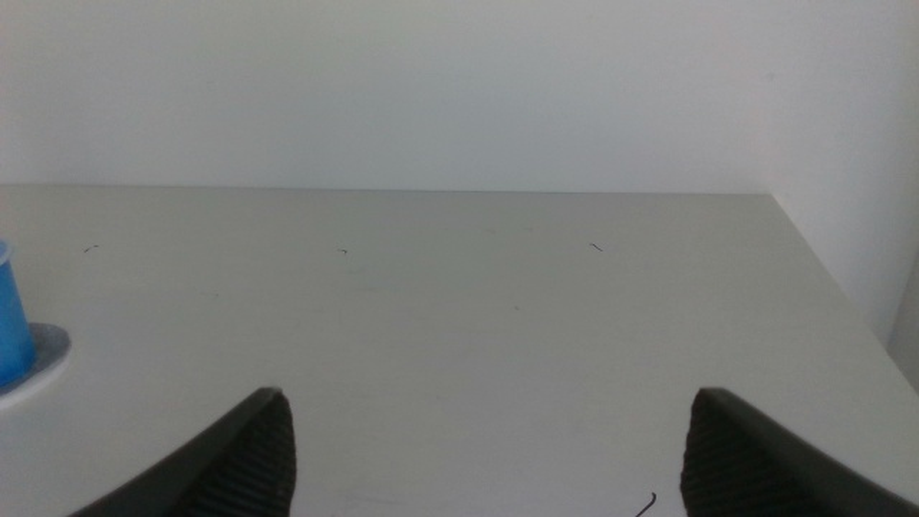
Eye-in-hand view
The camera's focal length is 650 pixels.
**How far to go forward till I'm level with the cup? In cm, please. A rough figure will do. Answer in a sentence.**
Depth-wise, along the approach, the cup lies in front of the fingers by 25 cm.

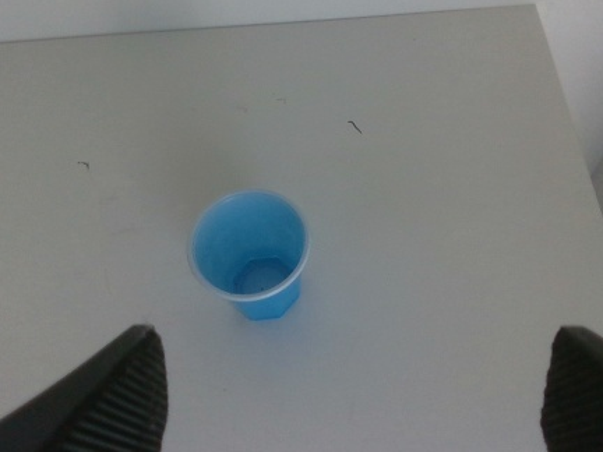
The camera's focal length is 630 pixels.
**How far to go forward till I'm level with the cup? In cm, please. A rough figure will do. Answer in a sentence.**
Depth-wise, along the approach, the cup lies in front of the fingers by 30 cm.

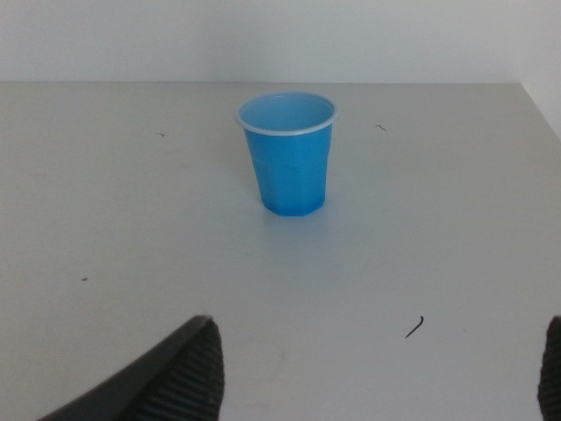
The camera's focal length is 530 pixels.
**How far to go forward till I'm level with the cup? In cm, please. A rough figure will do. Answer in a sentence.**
Depth-wise, along the approach, the cup lies in front of the fingers by 30 cm.

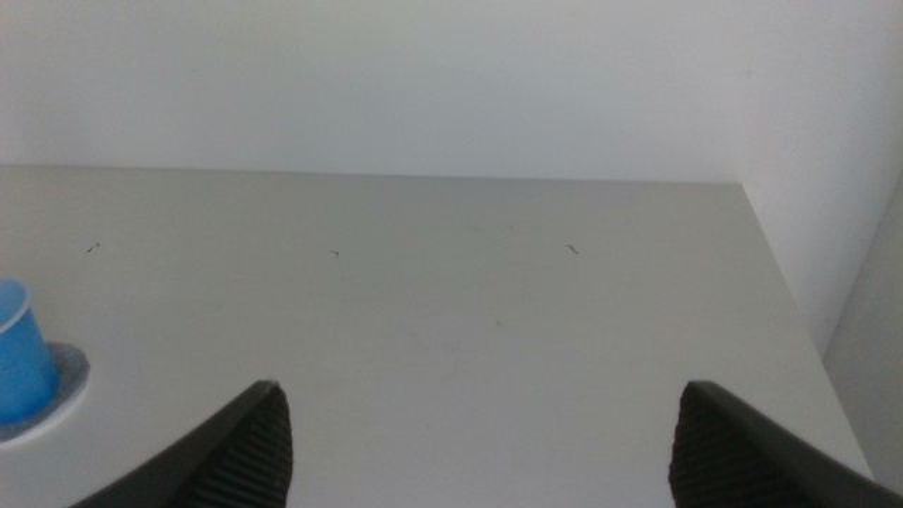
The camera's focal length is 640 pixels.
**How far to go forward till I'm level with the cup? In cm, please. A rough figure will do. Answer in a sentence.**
Depth-wise, along the approach, the cup lies in front of the fingers by 26 cm.

